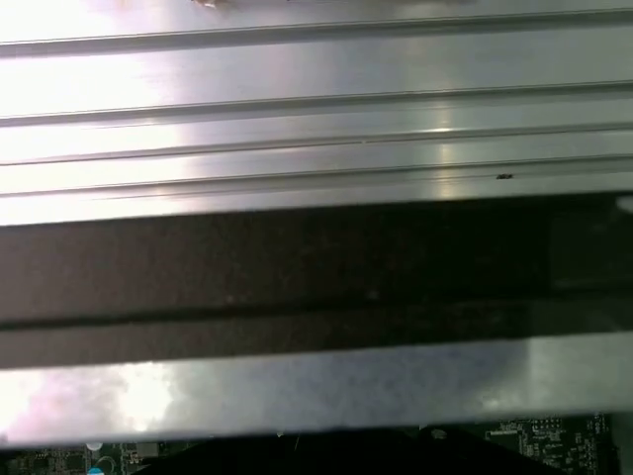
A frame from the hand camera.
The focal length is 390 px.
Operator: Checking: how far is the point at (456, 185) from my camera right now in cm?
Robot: 21.8 centimetres
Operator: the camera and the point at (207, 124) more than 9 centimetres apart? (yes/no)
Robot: yes
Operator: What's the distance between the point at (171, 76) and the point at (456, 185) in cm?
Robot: 16.5 centimetres
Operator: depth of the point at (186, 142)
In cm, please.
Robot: 21.2 centimetres
